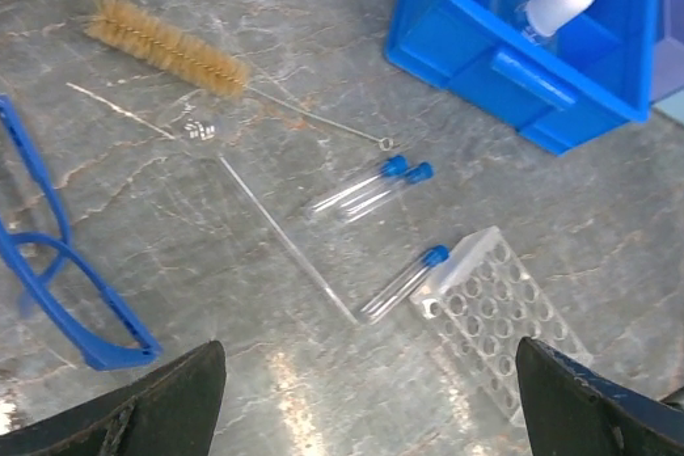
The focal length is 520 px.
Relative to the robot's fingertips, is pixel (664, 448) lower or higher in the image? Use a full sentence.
In the image, pixel (664, 448) appears lower than the robot's fingertips.
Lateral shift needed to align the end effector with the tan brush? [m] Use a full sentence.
For the fingers to line up with the tan brush, the hand should shift 0.141 meters to the left.
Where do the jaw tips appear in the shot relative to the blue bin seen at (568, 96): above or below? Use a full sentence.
In the shot, the jaw tips are below the blue bin seen at (568, 96).
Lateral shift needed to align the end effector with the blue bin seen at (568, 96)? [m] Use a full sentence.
For the fingers to line up with the blue bin seen at (568, 96), the hand should shift 0.143 meters to the right.
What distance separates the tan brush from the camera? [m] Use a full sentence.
The tan brush lies at roughly 0.284 meters from the camera.
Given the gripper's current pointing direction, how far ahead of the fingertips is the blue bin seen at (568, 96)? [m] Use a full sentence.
In the gripper's forward direction, the gap from the tips to the blue bin seen at (568, 96) measures 0.263 meters.
